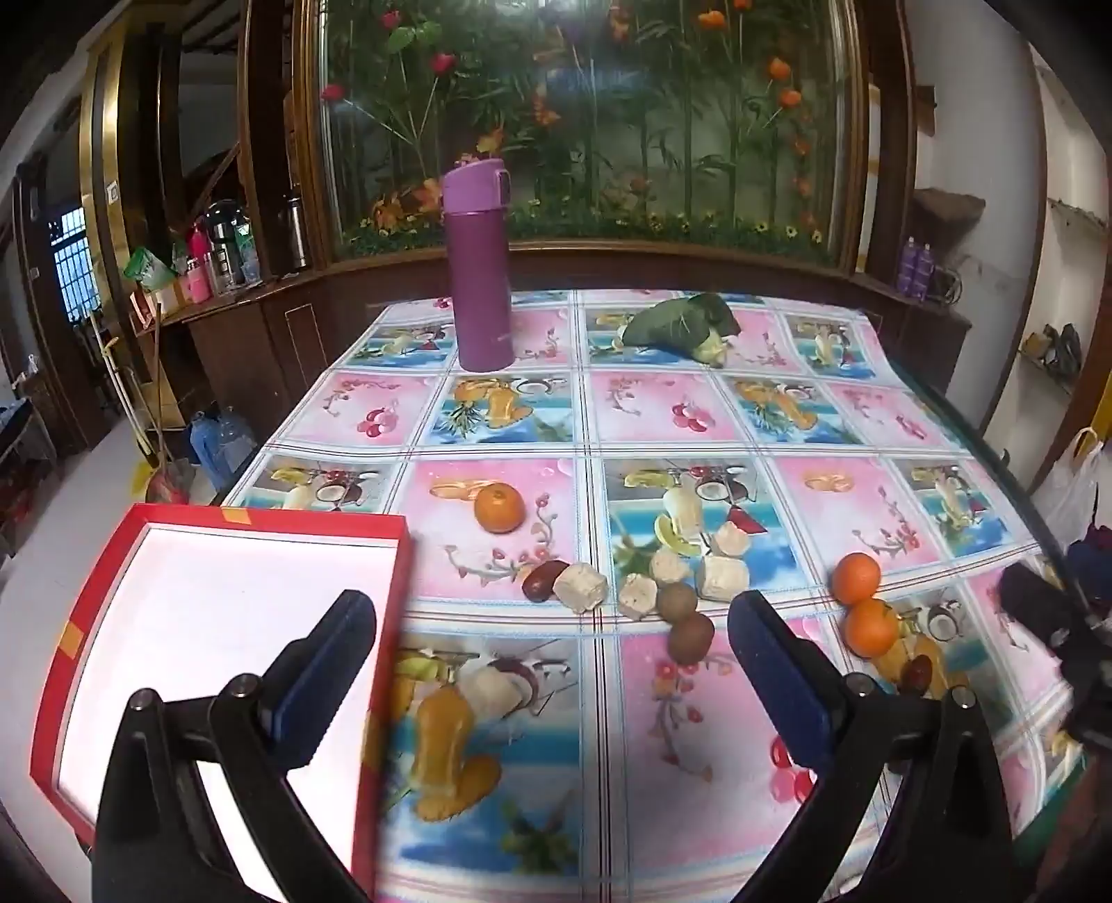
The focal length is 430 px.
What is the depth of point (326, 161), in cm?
100.3
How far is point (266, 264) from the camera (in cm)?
115.2
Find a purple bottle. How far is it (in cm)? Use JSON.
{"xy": [480, 271], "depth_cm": 38.8}
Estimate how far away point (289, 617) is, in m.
0.210
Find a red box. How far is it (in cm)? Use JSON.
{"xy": [209, 626], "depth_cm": 19.3}
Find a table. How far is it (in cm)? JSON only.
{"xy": [696, 417], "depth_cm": 37.6}
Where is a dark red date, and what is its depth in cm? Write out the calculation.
Position in the image: (539, 581)
Edge pixels: (531, 601), (554, 560)
Size in the image = sqrt((554 - 531)^2 + (601 - 560)^2) = 47 px
Real size: about 2.6 cm
Depth = focal length * real size / size in the image = 430 * 2.6 / 47 = 23.8 cm
